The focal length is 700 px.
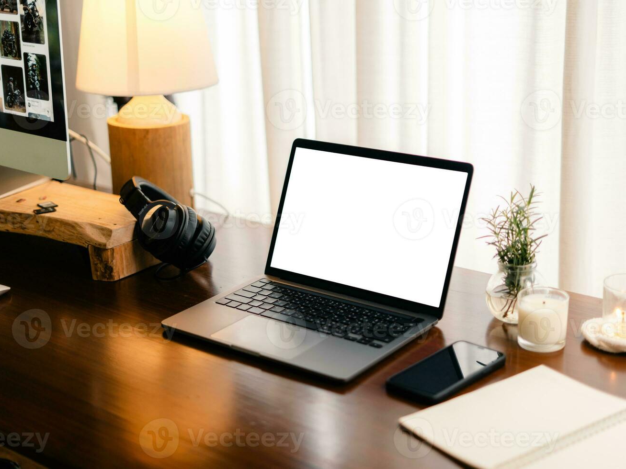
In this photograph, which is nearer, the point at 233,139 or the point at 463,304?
the point at 463,304

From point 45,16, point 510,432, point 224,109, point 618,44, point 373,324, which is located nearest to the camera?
point 510,432

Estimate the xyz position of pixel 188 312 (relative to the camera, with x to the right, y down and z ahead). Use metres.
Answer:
(-0.18, 0.12, 1.05)

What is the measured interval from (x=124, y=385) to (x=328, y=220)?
1.28 ft

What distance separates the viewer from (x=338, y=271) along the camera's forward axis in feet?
3.48

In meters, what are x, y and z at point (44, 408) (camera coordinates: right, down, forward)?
(-0.31, 0.20, 0.83)

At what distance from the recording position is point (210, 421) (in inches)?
30.9

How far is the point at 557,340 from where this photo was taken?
35.2 inches

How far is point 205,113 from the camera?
91.3 inches

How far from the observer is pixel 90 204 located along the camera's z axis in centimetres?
132

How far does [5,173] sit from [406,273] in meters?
0.89

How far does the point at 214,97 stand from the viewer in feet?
7.47

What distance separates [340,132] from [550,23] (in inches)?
25.3

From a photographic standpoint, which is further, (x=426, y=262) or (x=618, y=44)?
(x=618, y=44)

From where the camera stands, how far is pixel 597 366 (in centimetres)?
86

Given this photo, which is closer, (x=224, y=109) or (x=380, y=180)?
(x=380, y=180)

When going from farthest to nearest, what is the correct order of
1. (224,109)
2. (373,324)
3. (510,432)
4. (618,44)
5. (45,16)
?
1. (224,109)
2. (618,44)
3. (45,16)
4. (373,324)
5. (510,432)

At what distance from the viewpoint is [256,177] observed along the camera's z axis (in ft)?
7.46

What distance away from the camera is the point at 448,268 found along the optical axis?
0.96m

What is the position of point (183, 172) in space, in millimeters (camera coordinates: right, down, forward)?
(-276, -132, 1502)

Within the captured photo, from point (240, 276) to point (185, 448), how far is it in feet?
1.60

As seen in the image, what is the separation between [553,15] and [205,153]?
124 centimetres

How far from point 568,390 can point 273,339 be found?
0.38 m
